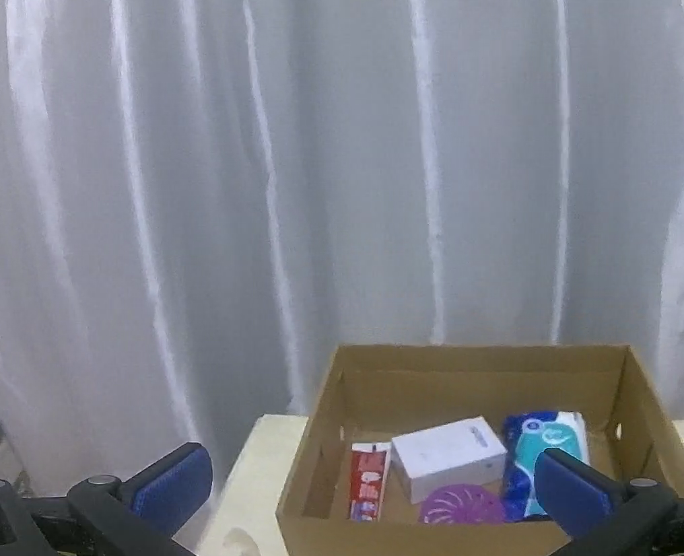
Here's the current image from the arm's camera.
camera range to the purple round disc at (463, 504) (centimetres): 31.3
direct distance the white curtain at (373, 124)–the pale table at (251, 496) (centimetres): 39.2
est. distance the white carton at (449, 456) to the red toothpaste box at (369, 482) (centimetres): 6.6
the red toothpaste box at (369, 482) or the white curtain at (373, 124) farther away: white curtain
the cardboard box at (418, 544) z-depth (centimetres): 25.9
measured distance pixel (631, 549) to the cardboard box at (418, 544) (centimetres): 22.4
